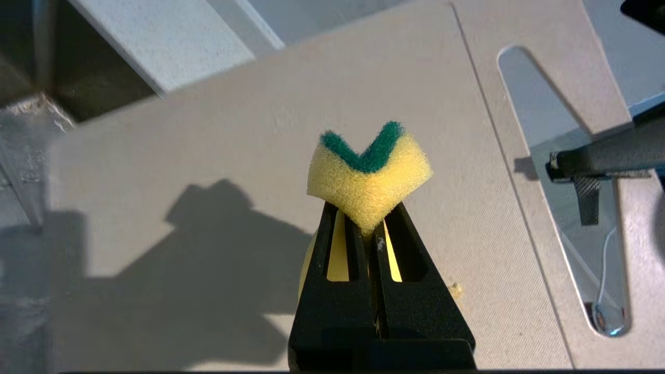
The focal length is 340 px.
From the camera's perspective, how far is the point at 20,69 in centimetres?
44.7

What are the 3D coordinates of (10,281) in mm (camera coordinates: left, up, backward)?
(431, -120, -439)

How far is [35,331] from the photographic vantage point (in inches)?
17.06

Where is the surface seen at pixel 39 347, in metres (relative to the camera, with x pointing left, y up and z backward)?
(0.384, -0.203, -0.430)

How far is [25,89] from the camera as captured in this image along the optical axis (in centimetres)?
48.4

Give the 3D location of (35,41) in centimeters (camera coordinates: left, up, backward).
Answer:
(38.0, 18.9, -42.0)

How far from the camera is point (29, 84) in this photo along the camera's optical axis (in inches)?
18.92

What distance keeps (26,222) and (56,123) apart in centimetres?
16.5

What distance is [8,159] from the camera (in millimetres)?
483

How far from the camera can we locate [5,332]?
418 mm

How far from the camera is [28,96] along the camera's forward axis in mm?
500

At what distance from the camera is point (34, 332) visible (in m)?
0.432

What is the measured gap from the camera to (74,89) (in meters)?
0.498
